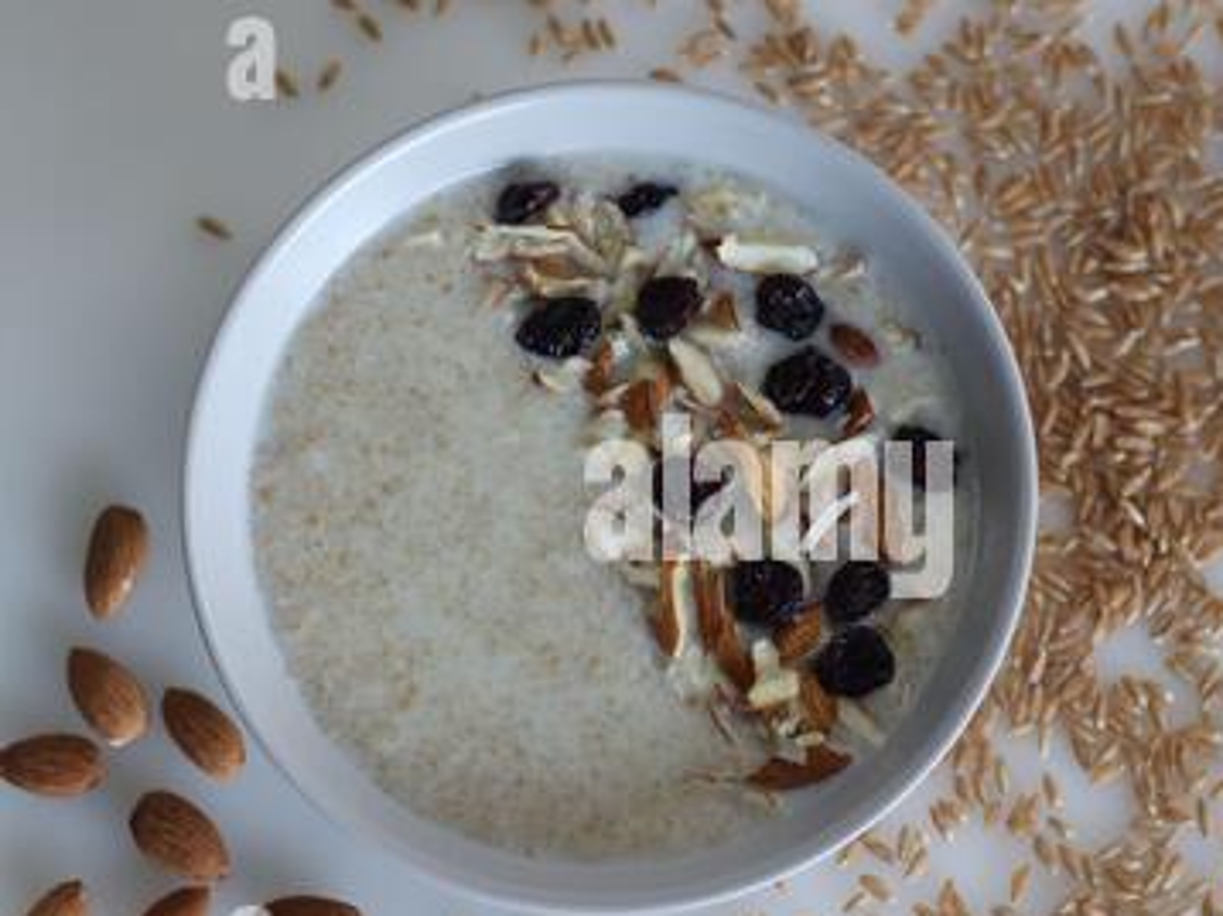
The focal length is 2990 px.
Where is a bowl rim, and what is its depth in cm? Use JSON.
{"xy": [958, 695], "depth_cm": 56.5}
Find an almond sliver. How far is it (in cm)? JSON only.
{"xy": [766, 254], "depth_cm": 57.7}
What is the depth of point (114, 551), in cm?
60.3
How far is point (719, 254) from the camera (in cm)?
57.6
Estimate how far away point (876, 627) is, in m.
0.579
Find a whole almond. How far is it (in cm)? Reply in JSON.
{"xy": [114, 558], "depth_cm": 60.2}
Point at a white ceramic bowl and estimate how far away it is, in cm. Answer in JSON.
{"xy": [643, 138], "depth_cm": 57.9}
